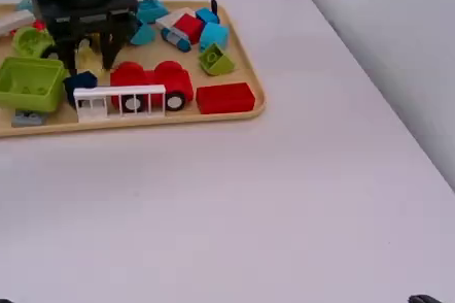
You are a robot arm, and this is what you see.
- Ignoring horizontal offset, is the green block at <27, 81> down or up from the wooden tray at <4, 136> in the frame?
- Up.
- Reply with right or left: which side of the white fence is the red brick at <226, 99> on in the image?
- Right.
- In the picture, would the white fence be moved right or left to get to the wooden tray at <4, 136>?
- Left.
- Getting the green block at <27, 81> to the white fence means moving it which way on screen, right or left?
- Right.
- Is the wooden tray at <4, 136> sitting left or right of the red car in the photo?
- Left.
- is the red car down or up from the wooden tray at <4, 136> in the frame
- Up.
- is a 0.075 m opening between the fingers too small for the red brick at <226, 99>?
- Nope.
